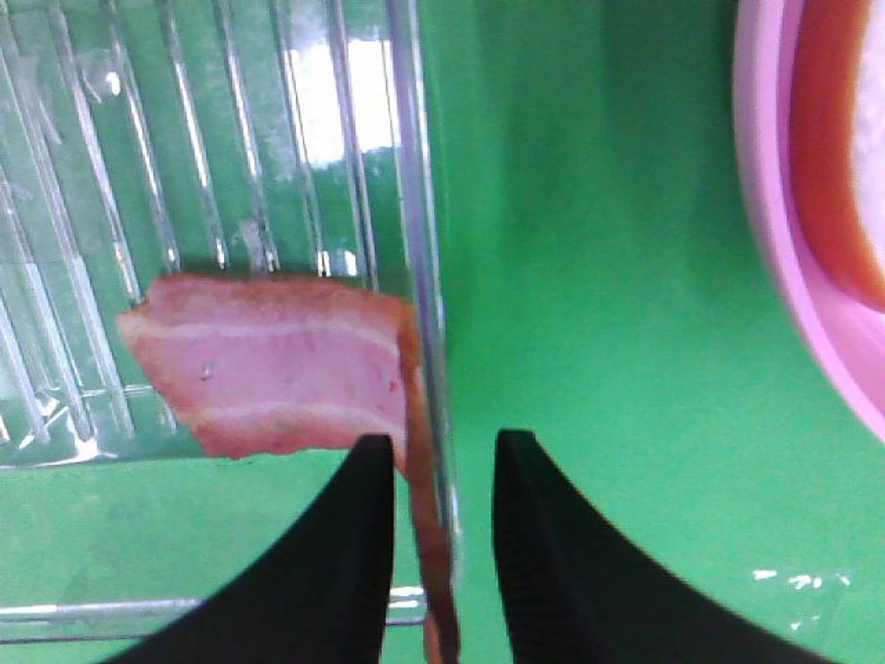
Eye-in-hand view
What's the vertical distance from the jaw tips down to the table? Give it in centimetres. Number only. 4.8
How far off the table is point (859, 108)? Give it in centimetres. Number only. 2.3
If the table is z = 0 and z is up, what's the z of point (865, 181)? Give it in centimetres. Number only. 2.4
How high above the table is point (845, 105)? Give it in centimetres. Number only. 2.2
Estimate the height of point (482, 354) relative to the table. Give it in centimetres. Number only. 0.0
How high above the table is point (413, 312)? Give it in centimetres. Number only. 0.0
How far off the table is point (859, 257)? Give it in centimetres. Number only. 2.2
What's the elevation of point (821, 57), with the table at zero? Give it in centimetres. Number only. 1.8
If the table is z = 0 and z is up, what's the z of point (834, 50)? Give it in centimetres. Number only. 2.0
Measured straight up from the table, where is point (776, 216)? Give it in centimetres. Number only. 3.4
